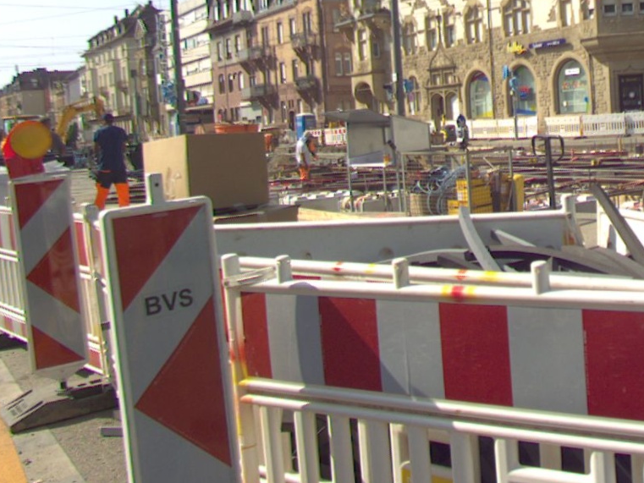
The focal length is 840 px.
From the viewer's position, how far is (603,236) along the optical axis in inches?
326

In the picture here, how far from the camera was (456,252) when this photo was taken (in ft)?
26.7

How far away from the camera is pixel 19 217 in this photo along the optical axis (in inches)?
212

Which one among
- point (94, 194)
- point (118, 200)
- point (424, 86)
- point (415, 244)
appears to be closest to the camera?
point (94, 194)

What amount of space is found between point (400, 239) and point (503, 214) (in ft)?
5.97

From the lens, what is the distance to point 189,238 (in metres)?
11.4

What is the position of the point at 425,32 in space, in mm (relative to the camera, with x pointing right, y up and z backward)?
(6588, 13045, -53335)

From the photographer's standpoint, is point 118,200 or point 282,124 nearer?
point 118,200

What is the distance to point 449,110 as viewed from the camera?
52300mm

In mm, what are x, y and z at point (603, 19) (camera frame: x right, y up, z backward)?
(13137, 10130, -37444)

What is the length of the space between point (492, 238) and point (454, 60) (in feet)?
142

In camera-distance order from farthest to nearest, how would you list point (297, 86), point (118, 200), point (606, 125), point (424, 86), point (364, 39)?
1. point (297, 86)
2. point (364, 39)
3. point (424, 86)
4. point (606, 125)
5. point (118, 200)

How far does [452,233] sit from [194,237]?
3.44 meters

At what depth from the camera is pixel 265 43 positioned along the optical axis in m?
79.2

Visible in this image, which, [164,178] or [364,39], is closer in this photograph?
[164,178]

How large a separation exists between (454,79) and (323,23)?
66.1 ft

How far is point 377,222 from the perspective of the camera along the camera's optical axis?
11.3 metres

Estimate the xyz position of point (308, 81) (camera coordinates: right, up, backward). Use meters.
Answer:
(-0.99, 12.96, -71.30)

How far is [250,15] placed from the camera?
81.5 metres

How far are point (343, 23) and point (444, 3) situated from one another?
11330 millimetres

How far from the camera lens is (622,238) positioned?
803 centimetres

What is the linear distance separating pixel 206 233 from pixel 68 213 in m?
6.61

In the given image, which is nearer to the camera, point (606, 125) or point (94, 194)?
point (94, 194)
